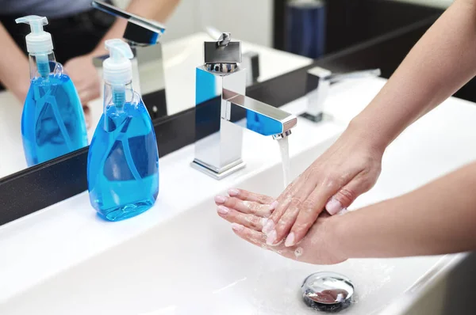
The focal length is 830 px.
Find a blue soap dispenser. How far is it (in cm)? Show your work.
Location: (122, 145)
Edge pixels: (120, 40), (124, 218)
Size in pixels = √((124 − 120)² + (218 − 40)²) = 178 px
True size ≈ 19.7 cm
Depth = focal length × true size / size in pixels = 830 × 19.7 / 178 = 91.9 cm
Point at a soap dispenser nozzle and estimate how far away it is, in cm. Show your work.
Location: (118, 69)
Edge pixels: (117, 39), (119, 108)
Size in pixels = √((119 − 117)² + (108 − 39)²) = 69 px
True size ≈ 7.3 cm
Depth = focal length × true size / size in pixels = 830 × 7.3 / 69 = 87.8 cm
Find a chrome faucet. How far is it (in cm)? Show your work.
Location: (228, 111)
Edge pixels: (224, 33), (232, 172)
Size in pixels = √((232 − 224)² + (172 − 33)²) = 139 px
True size ≈ 16.7 cm
Depth = focal length × true size / size in pixels = 830 × 16.7 / 139 = 99.7 cm
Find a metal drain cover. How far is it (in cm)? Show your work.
Location: (328, 291)
Edge pixels: (301, 290), (353, 294)
Size in pixels = √((353 − 301)² + (294 − 290)²) = 52 px
True size ≈ 6.1 cm
Depth = focal length × true size / size in pixels = 830 × 6.1 / 52 = 97.4 cm
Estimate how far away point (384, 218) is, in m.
0.81
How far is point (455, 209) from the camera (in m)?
0.77
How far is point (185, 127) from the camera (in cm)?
108.0
